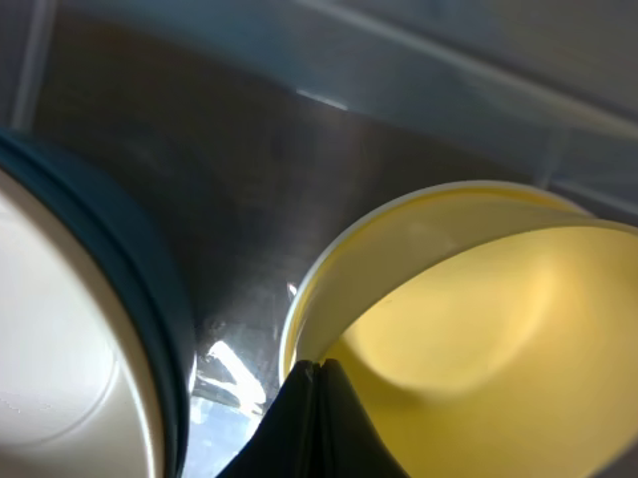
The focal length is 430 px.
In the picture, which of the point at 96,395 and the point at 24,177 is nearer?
the point at 24,177

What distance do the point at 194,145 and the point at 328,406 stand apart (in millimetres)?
134

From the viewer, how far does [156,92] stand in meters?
0.170

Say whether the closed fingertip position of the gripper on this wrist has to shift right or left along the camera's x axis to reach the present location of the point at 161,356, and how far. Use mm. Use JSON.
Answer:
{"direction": "left", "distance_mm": 39}

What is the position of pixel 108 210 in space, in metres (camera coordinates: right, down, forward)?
(-0.061, -0.008, 0.124)

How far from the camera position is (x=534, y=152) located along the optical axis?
0.178 meters

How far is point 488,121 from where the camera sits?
17.5 cm

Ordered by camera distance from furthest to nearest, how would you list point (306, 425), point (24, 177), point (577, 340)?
point (577, 340), point (24, 177), point (306, 425)

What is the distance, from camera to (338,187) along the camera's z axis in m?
0.179

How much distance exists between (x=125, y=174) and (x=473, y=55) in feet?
0.487

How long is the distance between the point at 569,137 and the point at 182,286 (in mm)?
174

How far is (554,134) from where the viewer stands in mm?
176

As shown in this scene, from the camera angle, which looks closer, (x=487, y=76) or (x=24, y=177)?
(x=24, y=177)

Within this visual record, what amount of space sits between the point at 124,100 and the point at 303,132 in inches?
2.87

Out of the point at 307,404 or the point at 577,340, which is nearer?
the point at 307,404

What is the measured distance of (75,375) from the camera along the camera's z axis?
16.6cm

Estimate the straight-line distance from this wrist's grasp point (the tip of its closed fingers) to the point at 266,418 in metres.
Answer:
0.030

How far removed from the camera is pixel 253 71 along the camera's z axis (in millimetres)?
169

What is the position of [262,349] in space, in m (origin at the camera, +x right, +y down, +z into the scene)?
(-0.026, 0.050, 0.195)

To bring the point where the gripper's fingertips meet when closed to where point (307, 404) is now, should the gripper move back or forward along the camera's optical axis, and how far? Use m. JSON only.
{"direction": "back", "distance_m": 0.023}

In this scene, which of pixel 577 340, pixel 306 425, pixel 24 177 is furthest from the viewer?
pixel 577 340

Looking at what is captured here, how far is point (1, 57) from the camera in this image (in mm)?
166

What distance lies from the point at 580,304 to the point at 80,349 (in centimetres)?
18.7

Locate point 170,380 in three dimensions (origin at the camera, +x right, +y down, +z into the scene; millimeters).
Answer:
(-39, 38, 114)

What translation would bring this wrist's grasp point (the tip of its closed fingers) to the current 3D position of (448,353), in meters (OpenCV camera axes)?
(0.053, 0.012, 0.078)

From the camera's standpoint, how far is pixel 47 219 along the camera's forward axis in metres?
0.091

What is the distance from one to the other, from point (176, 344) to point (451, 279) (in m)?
0.103
